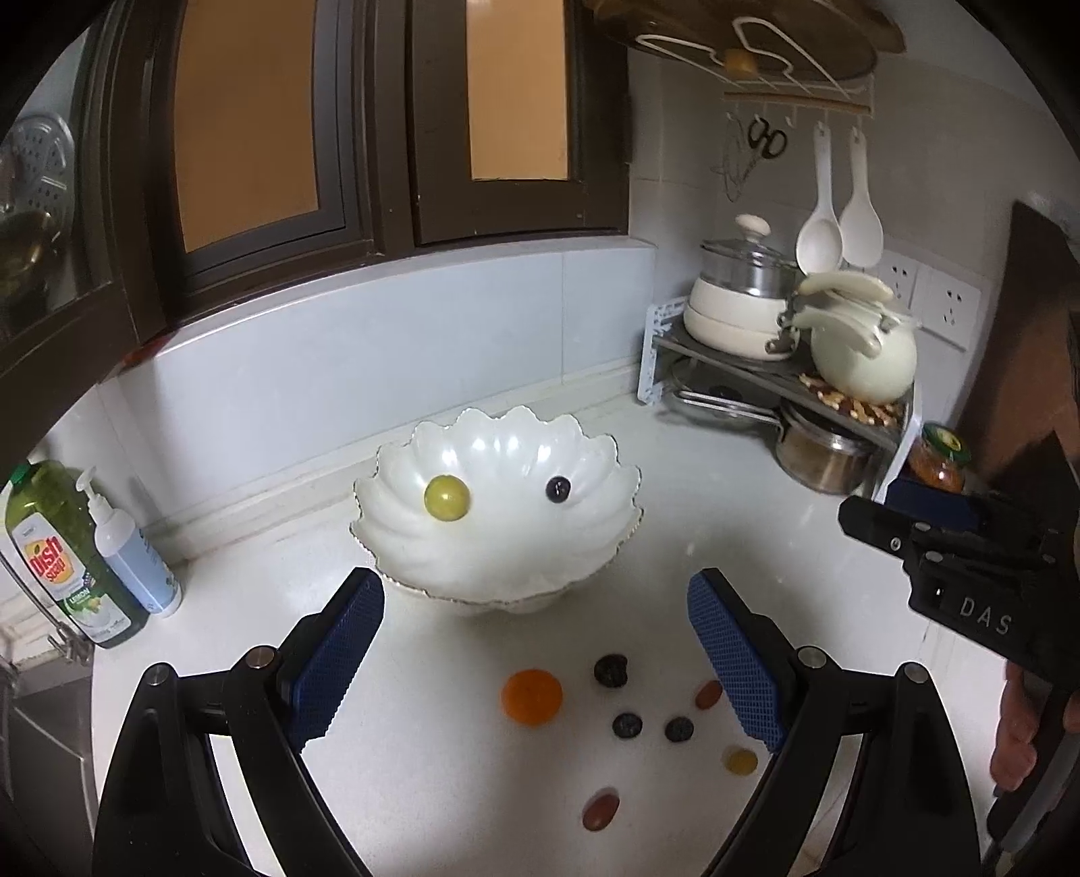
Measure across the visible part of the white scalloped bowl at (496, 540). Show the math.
Physical size ≈ 27.0 cm
Opposite edges: (357, 512), (640, 507)
Size in the image = √((640 - 357)² + (512 - 507)²) = 283 px
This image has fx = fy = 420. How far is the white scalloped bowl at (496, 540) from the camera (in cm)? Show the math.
Depth = focal length · physical size / size in the image = 420 · 27.0 / 283 = 40.1 cm
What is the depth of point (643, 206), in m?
0.558
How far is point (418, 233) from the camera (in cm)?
44.5
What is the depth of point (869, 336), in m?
0.312
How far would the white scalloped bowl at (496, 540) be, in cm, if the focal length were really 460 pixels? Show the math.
Depth = focal length · physical size / size in the image = 460 · 27.0 / 283 = 43.9 cm
